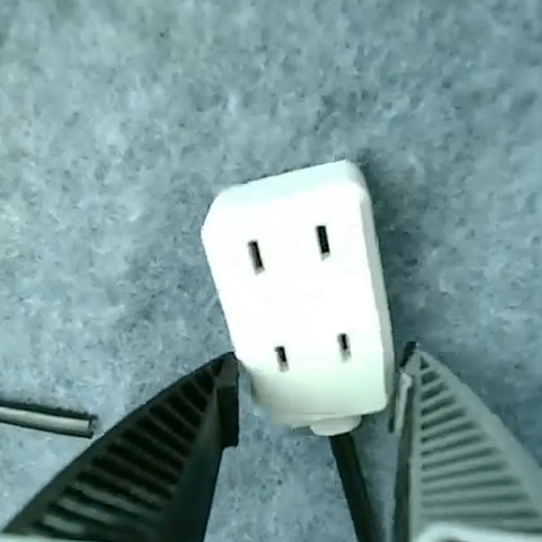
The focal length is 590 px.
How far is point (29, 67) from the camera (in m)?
0.119
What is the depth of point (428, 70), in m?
0.111
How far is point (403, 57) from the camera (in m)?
0.111
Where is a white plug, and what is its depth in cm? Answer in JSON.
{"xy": [290, 239], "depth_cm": 10.7}
